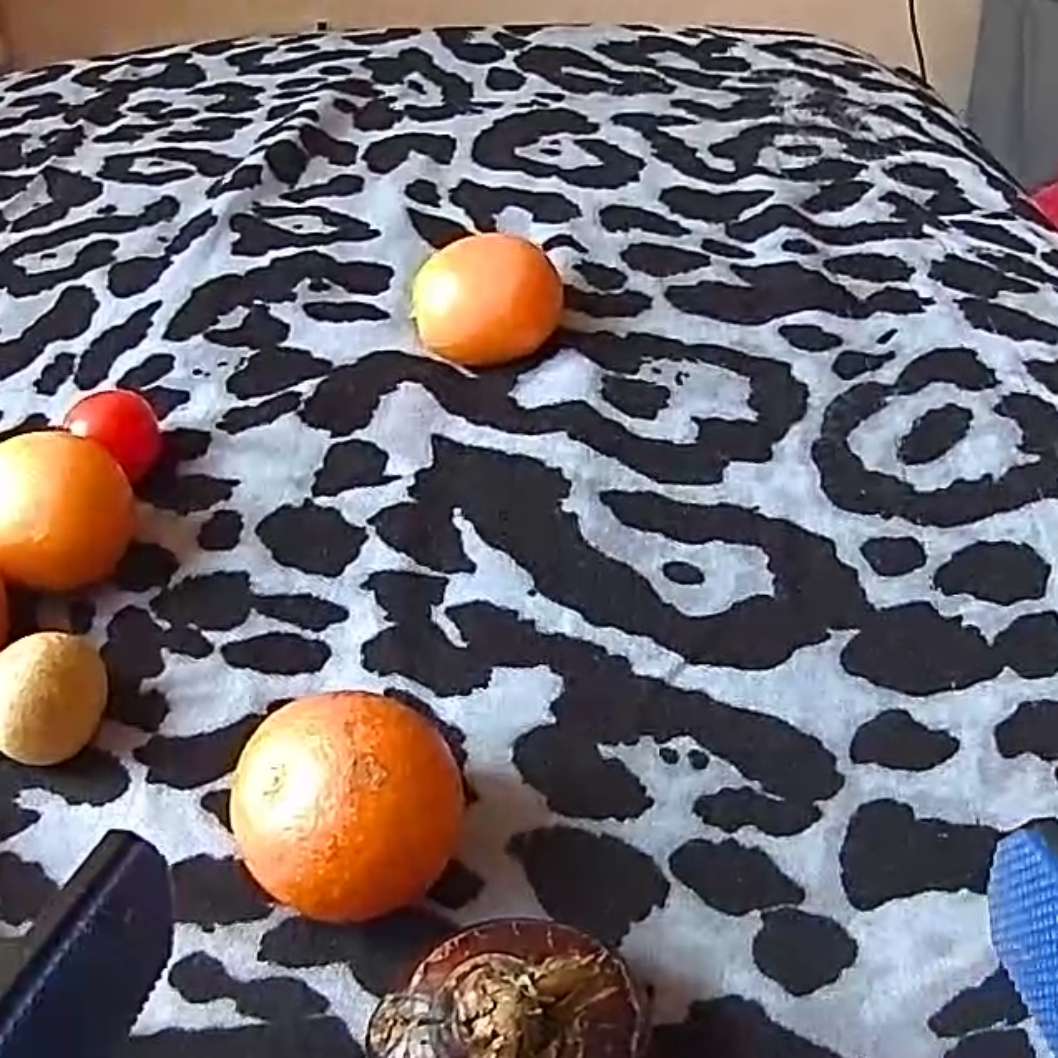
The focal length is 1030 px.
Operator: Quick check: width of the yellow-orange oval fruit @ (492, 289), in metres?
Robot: 0.041 m
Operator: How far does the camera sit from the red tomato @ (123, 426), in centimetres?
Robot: 23.8 cm
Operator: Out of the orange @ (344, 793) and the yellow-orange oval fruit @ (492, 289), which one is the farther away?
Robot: the yellow-orange oval fruit
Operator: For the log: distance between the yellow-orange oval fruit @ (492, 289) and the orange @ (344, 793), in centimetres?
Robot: 16.0 cm
